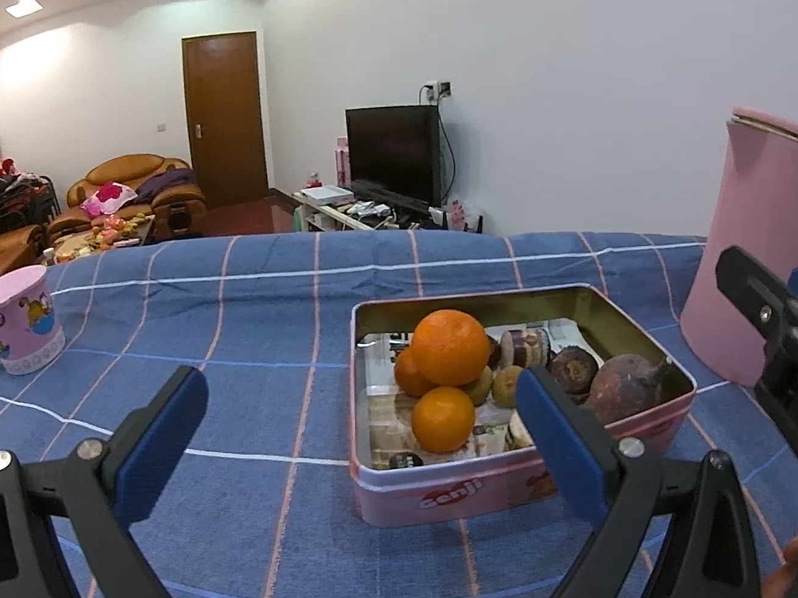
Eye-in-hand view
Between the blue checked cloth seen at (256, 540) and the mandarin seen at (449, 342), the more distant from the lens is the mandarin.
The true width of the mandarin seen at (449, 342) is 0.046 m.
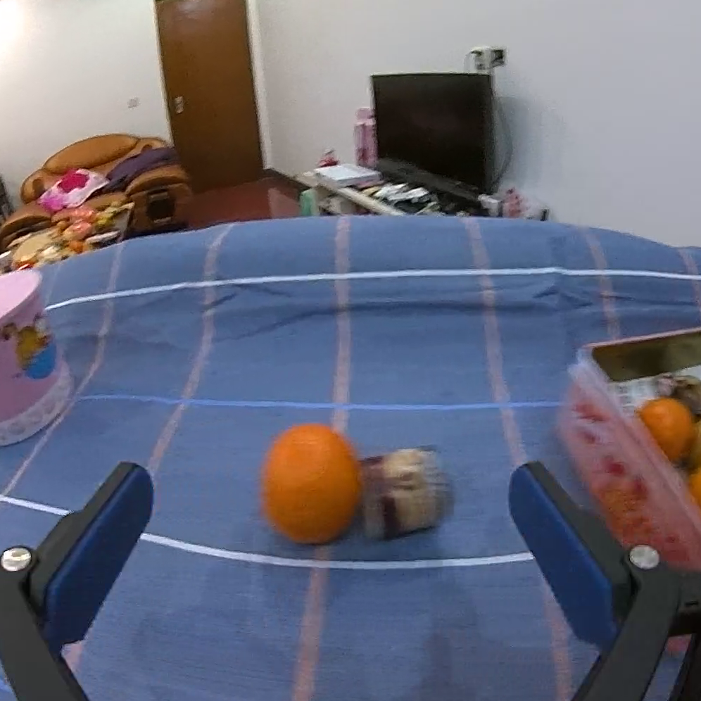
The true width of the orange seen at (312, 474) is 0.037 m.
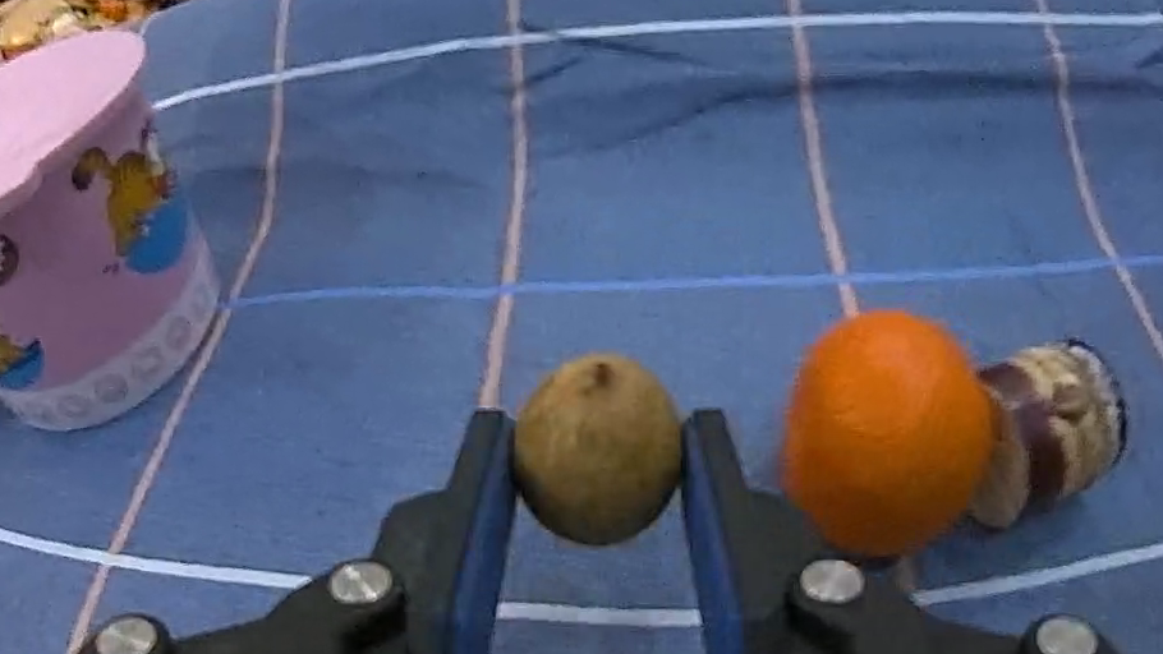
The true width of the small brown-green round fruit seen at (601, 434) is 0.024 m.
